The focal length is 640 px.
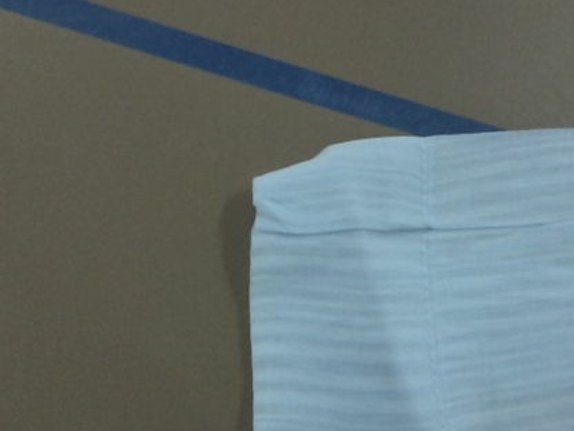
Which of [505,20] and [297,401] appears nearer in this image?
[297,401]

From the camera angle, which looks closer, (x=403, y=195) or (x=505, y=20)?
(x=403, y=195)

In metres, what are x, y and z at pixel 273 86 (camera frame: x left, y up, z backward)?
(0.004, 0.037, -0.181)

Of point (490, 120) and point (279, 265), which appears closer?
point (279, 265)

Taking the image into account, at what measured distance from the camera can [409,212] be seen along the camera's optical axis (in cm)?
17.3

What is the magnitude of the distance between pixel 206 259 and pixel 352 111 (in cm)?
5.9

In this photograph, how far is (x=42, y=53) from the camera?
17.5cm

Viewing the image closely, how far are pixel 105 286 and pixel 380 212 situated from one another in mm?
74

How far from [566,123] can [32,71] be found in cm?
15.3

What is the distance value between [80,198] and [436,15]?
116 millimetres

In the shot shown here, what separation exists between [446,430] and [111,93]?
124 mm

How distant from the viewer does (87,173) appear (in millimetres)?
169

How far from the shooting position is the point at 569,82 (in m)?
0.192

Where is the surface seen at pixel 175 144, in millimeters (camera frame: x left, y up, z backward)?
(30, 19, -174)

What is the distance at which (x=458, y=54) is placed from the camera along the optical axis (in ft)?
0.624

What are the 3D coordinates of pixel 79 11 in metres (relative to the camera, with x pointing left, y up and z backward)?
(0.059, 0.058, -0.179)

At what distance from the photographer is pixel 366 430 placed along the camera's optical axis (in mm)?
161

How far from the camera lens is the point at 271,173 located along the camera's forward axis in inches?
6.66

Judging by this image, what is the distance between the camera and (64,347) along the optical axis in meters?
0.159

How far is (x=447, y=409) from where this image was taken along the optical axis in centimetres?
16.4

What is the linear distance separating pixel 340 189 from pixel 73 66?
81 millimetres
